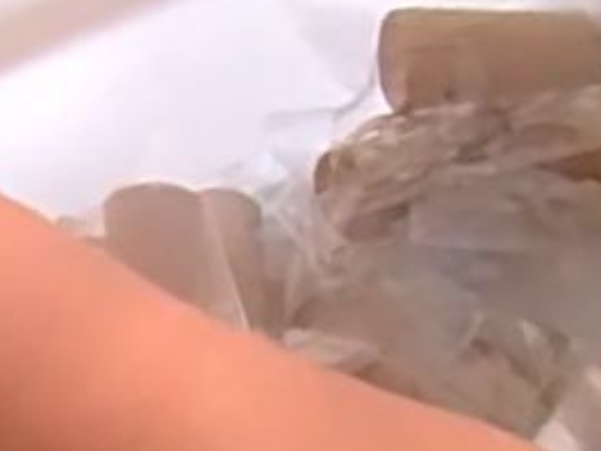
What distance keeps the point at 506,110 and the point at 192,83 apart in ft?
0.23

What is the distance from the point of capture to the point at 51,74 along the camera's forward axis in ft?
0.95

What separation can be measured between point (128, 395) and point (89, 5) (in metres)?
0.10

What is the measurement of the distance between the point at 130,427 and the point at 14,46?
0.344 feet

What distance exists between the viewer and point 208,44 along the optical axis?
300 mm

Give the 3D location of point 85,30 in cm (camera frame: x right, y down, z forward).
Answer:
(-4.2, -3.8, 28.1)

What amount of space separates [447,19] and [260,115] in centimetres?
5.0

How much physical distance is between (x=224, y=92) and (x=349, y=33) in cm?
3.1

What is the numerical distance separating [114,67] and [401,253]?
0.08 m

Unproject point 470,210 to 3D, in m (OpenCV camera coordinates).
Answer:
(0.039, -0.003, 0.328)

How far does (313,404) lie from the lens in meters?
0.21

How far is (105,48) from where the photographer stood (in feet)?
0.94

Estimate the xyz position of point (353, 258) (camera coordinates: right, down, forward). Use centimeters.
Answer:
(1.2, 0.7, 31.9)

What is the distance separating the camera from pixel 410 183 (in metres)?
0.32

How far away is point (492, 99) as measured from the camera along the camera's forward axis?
12.57 inches

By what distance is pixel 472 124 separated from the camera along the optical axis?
31.9 cm

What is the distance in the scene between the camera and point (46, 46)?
0.28 meters

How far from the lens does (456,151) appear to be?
1.053 feet
